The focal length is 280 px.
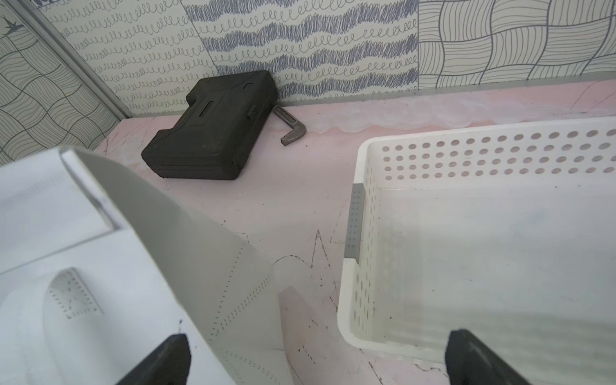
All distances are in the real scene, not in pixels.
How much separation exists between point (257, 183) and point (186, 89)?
37.2cm

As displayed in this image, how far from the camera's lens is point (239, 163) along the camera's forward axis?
1.561 feet

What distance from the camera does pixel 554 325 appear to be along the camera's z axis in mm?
238

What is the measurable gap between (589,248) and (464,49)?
1.039 ft

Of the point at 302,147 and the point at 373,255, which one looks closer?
the point at 373,255

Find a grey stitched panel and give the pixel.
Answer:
(203, 246)

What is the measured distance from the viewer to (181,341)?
9.4 cm

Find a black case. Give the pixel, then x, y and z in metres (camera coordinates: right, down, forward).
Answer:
[211,128], at (-0.167, -0.105, 0.483)

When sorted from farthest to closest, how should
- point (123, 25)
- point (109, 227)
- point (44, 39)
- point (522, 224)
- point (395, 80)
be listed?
1. point (44, 39)
2. point (123, 25)
3. point (395, 80)
4. point (522, 224)
5. point (109, 227)

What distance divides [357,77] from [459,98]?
0.184 metres

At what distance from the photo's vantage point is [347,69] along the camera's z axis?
0.514 meters

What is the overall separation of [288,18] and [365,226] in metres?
0.380

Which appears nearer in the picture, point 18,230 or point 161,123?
point 18,230

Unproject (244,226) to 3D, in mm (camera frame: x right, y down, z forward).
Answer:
(-95, 46, 417)

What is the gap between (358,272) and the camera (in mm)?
246

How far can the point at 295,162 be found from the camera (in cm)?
46.6

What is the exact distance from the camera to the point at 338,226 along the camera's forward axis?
367 millimetres

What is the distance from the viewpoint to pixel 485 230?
0.991ft

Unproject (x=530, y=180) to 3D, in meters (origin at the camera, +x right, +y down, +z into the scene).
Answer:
(0.259, -0.014, 0.312)
